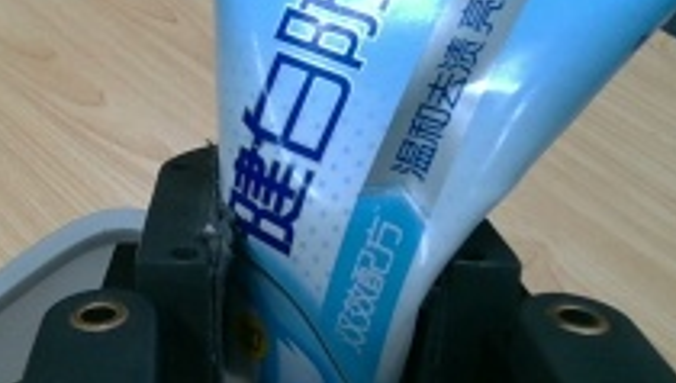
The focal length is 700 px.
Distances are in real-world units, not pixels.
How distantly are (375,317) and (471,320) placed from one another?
1.1 centimetres

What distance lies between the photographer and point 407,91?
7.5cm

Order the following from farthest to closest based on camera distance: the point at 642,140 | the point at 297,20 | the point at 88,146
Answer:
the point at 642,140 → the point at 88,146 → the point at 297,20

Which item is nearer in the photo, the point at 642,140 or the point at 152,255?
the point at 152,255

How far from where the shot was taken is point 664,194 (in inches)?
12.76

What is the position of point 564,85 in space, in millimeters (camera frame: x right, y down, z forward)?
(23, -11, 75)

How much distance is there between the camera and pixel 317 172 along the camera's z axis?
0.079 m

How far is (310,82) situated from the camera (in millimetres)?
76

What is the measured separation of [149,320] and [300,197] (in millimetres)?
22

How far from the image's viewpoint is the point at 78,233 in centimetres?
15.3

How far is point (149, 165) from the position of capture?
0.303 meters

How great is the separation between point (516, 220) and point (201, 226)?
0.795 ft

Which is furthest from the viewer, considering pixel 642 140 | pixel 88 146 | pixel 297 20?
pixel 642 140

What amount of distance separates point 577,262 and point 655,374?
0.785 feet

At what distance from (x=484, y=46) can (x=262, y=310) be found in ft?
0.130

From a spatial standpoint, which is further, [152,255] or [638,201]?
[638,201]

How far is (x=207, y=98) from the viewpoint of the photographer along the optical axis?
329 mm

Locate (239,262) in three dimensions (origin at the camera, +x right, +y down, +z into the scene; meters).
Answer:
(-0.012, 0.009, 0.085)

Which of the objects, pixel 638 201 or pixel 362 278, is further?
pixel 638 201

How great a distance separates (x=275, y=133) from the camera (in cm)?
7.9

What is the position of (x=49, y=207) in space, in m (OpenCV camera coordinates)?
(-0.123, 0.007, 0.285)

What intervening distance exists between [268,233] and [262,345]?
0.049 ft

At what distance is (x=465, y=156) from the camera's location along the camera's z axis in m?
0.077
